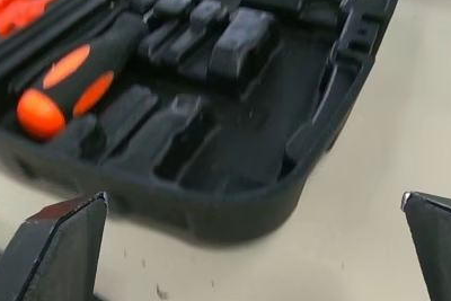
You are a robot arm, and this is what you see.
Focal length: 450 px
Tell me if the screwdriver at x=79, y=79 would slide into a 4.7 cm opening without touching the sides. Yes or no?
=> Yes.
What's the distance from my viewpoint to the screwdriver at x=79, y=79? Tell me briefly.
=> Roughly 19.0 cm from the viewpoint.
